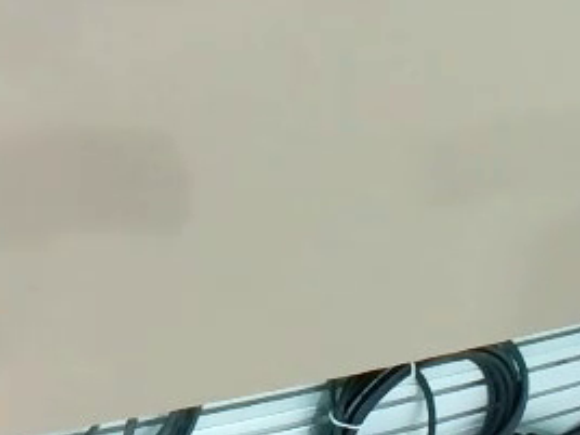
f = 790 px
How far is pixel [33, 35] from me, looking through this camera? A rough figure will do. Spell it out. Twenty-four centimetres
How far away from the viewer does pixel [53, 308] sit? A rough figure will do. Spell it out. Twenty-nine centimetres
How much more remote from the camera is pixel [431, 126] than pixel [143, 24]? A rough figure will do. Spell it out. Five centimetres
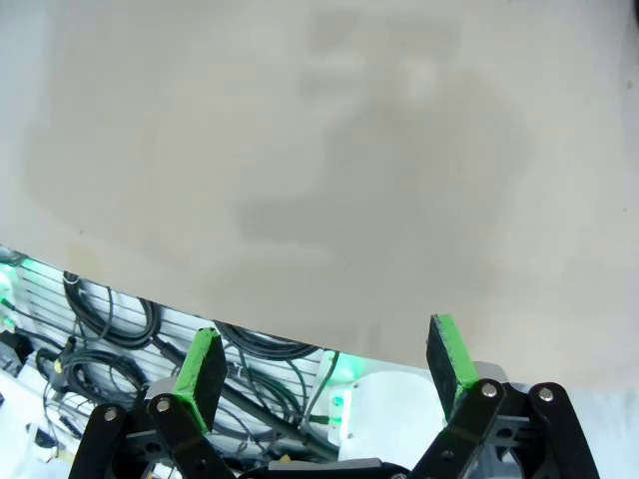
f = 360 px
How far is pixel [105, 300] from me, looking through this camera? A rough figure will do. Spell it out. Fifty-one centimetres
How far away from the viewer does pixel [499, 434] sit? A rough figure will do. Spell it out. Nine centimetres
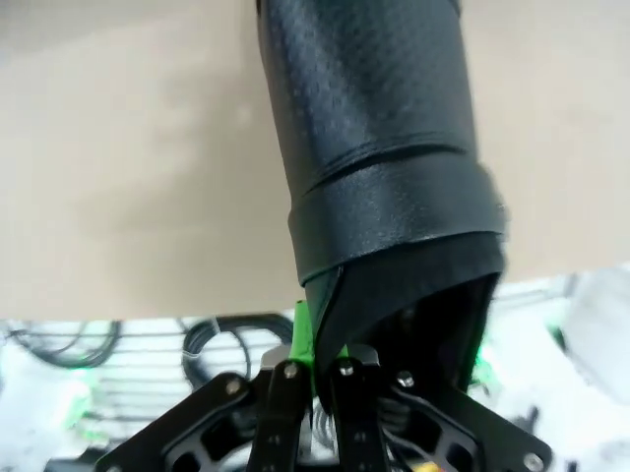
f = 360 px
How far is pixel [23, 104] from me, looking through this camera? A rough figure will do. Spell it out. Twenty centimetres
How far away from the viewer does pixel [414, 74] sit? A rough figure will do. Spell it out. Ten centimetres
